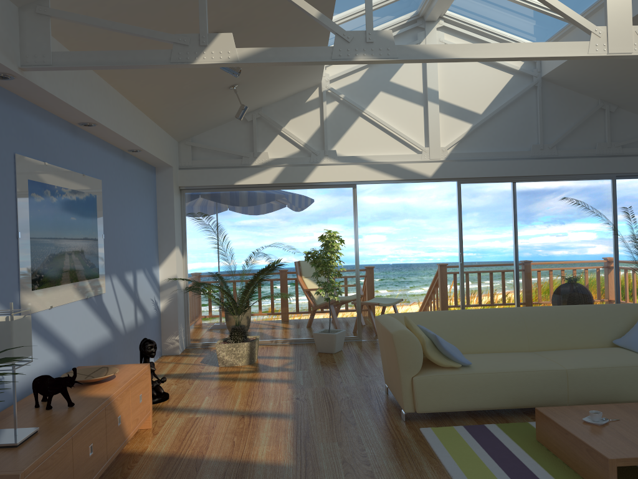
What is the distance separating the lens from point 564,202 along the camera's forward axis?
7.06 meters

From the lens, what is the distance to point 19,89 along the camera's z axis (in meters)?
3.13

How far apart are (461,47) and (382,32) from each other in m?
0.44

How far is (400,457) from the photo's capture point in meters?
3.24

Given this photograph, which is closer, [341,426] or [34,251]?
[34,251]

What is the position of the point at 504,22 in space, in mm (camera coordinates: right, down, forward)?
(2228, -2610, 6643)

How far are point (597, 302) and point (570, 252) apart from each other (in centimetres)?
73

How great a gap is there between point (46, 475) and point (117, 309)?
2.74 meters

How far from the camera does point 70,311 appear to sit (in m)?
3.88

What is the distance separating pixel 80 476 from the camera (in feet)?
8.63

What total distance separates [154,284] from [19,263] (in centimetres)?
309

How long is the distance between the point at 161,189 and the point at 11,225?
11.1 feet

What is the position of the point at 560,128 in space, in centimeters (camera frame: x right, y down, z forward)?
(310, -143, 709)

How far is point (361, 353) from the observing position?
616cm

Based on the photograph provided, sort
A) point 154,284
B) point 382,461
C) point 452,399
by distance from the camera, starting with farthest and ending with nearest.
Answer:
point 154,284
point 452,399
point 382,461

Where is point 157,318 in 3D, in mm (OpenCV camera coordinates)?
(-1843, 899, 6300)

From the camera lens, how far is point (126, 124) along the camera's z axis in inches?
185

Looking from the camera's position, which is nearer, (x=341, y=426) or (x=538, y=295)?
(x=341, y=426)

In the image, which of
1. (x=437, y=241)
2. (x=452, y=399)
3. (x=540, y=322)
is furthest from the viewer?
(x=437, y=241)

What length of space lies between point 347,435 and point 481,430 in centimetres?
87

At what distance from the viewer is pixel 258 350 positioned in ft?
21.5

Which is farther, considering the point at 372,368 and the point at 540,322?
the point at 372,368

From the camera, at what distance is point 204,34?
2.91m
